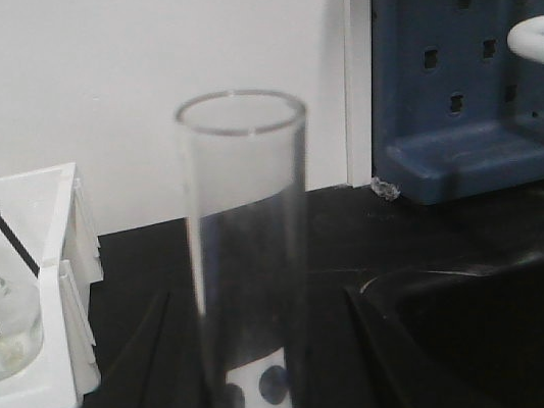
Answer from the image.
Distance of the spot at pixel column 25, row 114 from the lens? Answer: About 19.3 in.
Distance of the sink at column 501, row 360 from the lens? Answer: About 19.0 in.
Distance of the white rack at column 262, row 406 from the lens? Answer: About 3.7 in.
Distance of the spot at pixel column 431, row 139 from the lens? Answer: About 22.8 in.
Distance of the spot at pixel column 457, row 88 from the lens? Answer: About 22.5 in.
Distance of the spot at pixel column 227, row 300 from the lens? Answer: About 3.5 in.
